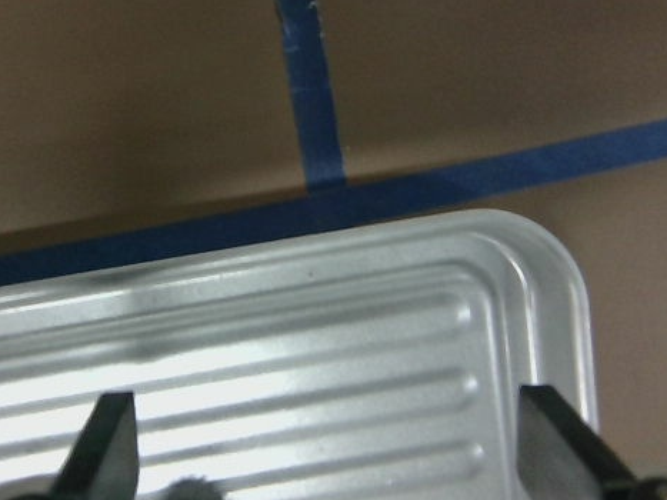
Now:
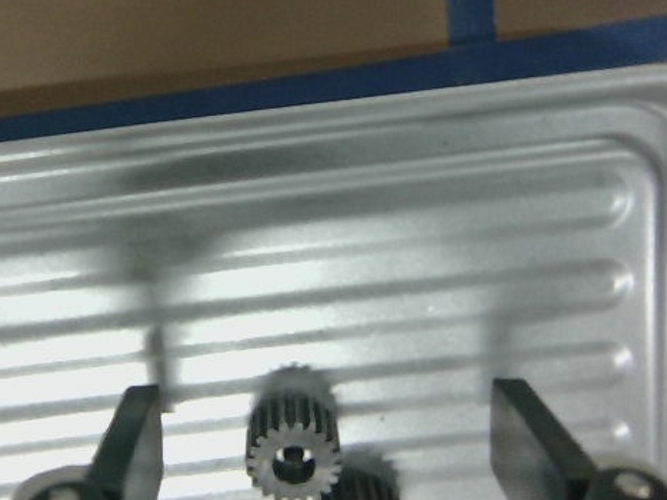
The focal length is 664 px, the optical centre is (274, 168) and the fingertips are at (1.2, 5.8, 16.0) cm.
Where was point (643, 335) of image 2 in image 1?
[493, 431]
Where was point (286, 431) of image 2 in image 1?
out of view
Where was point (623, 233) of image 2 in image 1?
[467, 344]
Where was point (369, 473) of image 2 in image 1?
out of view
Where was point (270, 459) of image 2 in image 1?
out of view
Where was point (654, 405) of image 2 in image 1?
[510, 492]
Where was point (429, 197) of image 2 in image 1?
[299, 322]
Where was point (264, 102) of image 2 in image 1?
[162, 248]
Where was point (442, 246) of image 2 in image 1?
[313, 364]
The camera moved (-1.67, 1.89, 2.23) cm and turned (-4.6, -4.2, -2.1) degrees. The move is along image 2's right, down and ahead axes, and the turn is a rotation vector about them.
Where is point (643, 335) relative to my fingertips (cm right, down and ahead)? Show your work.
In image 1: (493, 431)
Lens distortion: small
Corrected for the turn = (493, 431) rotated by (4.6, 4.2, 2.1) degrees = (532, 386)
Parallax in x = 532 − 643 = -111 px
Pixels from centre = 532 − 274 = 258 px
Depth = (focal length × move right − pixels from centre × move ahead) ÷ parallax = (664 × (-1.67) − 258 × 2.23) ÷ (-111) = (-1108.88 − 575.34) ÷ (-111) = -1684.22 ÷ (-111) = 15.2 cm
Right of the camera = (x − centre x) × depth ÷ focal length = (643 − 274) × 15.2 ÷ 664 = 8.4 cm
Down from the camera = (y − centre y) × depth ÷ focal length = (335 − 168) × 15.2 ÷ 664 = 3.8 cm
From the fingertips = (right, down, depth) − fingertips = (8.4, 3.8, 15.2) − (1.2, 5.8, 16.0) = (7.2, -2.0, -0.8) cm
Between the fingers? no
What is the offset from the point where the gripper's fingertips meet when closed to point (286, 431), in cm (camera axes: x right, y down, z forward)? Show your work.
In image 1: out of view, so can't triangulate
Depth by eye ≈ 14.4 cm
Right of the camera = (x − centre x) × depth ÷ focal length = (286 − 274) × 14.4 ÷ 664 = 0.3 cm
Down from the camera = (y − centre y) × depth ÷ focal length = (431 − 168) × 14.4 ÷ 664 = 5.7 cm
From the fingertips = (right, down, depth) − fingertips = (0.3, 5.7, 14.4) − (1.2, 5.8, 16.0) = (-0.9, -0.1, -1.6) cm
Between the fingers? yes
